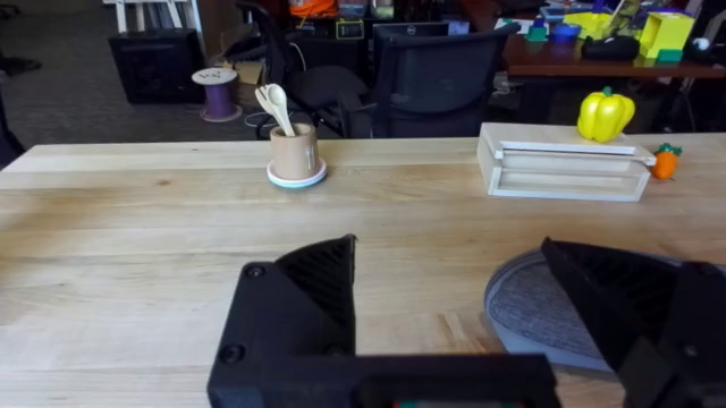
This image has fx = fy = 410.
### will need to grip the yellow pepper at pixel (604,113), how wide is it
2.3 inches

### Tell me the distance from the viewpoint to the cluttered desk at pixel (590,51).
52.3 inches

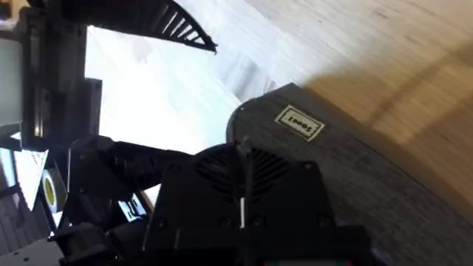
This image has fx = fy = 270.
### Tell me the distance from the viewpoint to the small label at pixel (298,122).
8.9 inches

